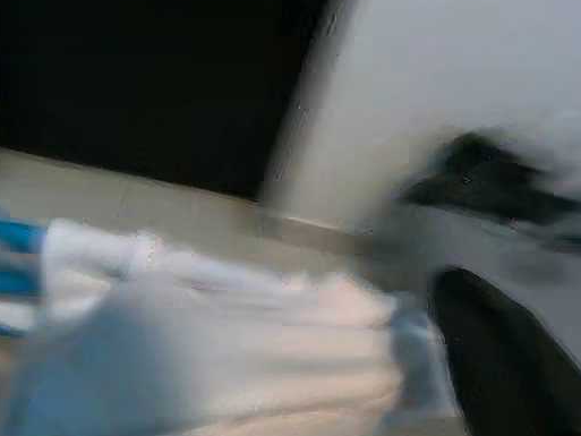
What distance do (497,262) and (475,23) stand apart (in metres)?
0.442

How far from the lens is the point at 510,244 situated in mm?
900

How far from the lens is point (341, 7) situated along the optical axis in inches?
34.51

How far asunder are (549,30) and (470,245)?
0.416m

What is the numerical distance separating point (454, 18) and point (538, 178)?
1.136ft

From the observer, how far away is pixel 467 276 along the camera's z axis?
0.332 feet

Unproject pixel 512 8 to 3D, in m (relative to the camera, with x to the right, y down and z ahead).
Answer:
(0.398, -0.377, 0.863)

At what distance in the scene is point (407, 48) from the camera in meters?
0.904

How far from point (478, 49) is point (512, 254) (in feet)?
1.284

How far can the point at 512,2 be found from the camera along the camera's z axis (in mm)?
859

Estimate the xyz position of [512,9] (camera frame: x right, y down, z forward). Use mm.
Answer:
(398, -375, 864)

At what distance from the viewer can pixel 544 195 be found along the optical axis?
92.1 cm

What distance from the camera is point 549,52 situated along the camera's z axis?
897 millimetres

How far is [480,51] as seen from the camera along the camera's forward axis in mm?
900

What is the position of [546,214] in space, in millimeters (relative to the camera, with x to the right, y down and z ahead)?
(488, -6, 911)

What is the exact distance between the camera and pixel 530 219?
928 mm
